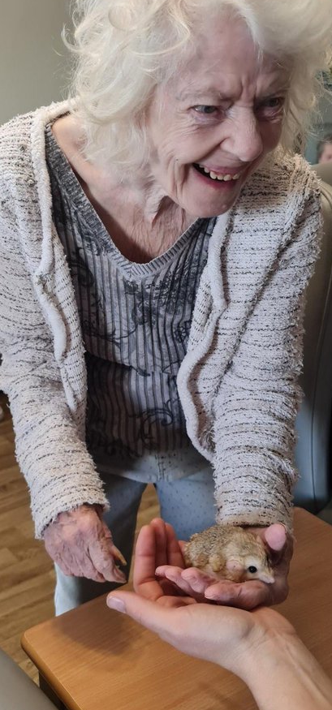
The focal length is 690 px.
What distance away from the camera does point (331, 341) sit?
1277 millimetres

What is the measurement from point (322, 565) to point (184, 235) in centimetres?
51

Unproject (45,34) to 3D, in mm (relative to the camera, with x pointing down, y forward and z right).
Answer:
(-1740, 3652, -651)

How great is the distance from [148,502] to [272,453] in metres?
1.37

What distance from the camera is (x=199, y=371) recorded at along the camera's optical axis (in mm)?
1066

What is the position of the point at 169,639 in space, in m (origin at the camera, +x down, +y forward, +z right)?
(0.29, 0.71, 0.00)

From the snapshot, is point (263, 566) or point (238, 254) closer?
point (263, 566)

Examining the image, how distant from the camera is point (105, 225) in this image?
3.32ft

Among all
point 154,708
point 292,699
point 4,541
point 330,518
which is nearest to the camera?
point 292,699

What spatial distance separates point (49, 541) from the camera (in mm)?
933

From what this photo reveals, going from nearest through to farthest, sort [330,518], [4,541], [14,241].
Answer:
[14,241] < [330,518] < [4,541]

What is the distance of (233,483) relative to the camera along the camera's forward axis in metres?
0.99

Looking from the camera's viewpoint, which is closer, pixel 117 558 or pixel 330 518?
pixel 117 558

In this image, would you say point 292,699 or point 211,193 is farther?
point 211,193

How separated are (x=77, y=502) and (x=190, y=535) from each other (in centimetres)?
38

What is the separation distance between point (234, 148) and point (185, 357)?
0.36 meters

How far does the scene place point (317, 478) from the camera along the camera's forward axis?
4.37 feet

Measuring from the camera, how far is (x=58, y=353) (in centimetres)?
100

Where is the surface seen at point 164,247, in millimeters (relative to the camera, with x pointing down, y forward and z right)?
(-163, 1032, -3)

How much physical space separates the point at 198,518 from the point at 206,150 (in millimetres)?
655

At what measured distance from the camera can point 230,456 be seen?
1.02 metres

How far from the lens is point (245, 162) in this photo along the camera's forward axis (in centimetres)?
84

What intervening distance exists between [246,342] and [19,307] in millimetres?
344
